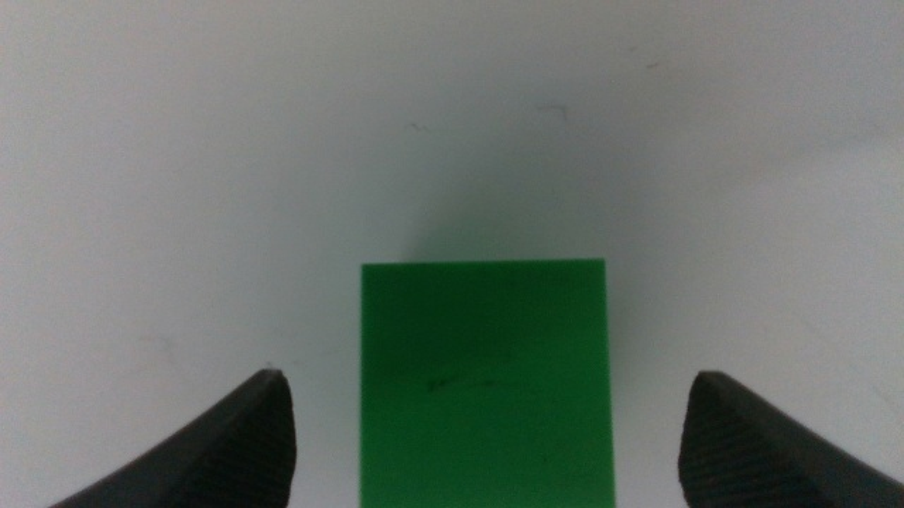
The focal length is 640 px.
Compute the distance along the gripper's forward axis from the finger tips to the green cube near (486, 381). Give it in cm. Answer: About 1.3 centimetres.
